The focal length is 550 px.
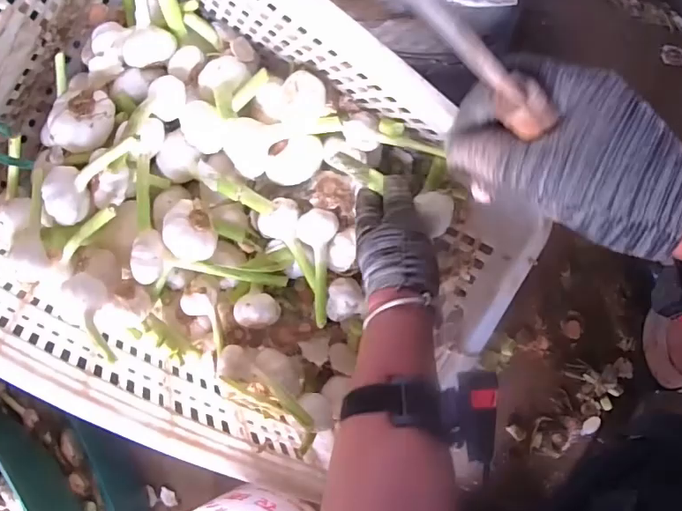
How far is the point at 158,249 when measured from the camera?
0.49 metres

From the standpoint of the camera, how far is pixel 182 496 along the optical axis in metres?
0.79

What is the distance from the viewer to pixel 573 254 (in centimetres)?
63.0

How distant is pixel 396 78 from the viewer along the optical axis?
16.49 inches

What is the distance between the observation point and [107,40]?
19.72 inches

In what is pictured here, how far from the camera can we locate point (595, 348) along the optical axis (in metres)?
0.62

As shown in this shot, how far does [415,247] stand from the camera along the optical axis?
0.51 m

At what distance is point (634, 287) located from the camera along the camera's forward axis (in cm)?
61.5
